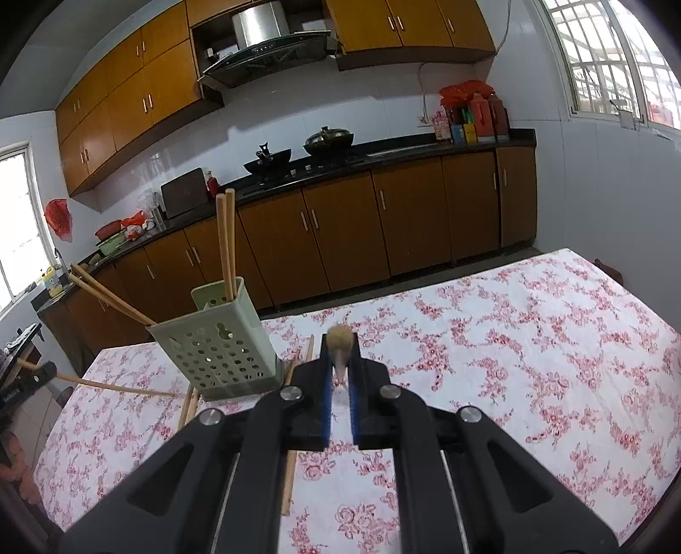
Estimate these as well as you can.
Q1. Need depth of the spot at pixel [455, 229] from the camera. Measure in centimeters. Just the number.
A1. 147.6

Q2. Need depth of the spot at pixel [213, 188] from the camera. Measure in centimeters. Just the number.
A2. 173.5

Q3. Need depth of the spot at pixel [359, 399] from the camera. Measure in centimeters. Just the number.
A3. 7.4

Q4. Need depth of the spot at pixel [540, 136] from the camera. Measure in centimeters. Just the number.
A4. 111.6

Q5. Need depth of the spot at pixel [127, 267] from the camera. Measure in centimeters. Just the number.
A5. 143.4

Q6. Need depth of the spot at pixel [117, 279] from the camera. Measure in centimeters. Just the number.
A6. 143.0

